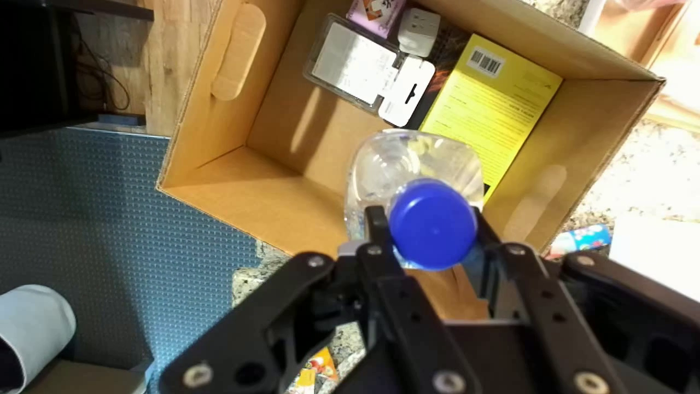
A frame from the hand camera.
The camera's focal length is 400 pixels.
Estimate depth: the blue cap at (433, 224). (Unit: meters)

0.142 meters

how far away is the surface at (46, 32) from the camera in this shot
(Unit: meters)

1.274 meters

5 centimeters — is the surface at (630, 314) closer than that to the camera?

No

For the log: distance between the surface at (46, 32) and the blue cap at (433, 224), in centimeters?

160.4 centimeters

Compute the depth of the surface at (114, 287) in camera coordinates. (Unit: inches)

64.4 inches

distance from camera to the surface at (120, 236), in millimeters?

1568 millimeters

